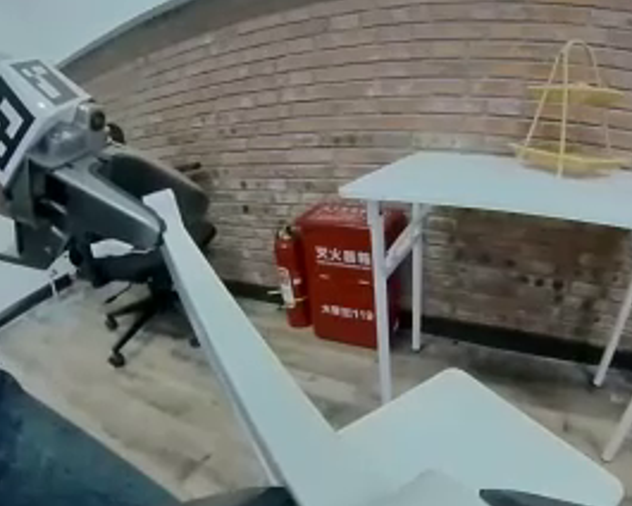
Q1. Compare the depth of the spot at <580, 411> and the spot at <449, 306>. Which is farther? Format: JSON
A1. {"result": "spot at <449, 306>"}

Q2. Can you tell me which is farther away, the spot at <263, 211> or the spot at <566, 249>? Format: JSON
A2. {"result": "spot at <263, 211>"}

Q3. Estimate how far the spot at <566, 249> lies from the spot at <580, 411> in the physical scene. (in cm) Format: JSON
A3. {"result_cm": 56.8}

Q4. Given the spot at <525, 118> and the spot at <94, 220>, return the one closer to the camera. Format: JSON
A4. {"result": "spot at <94, 220>"}

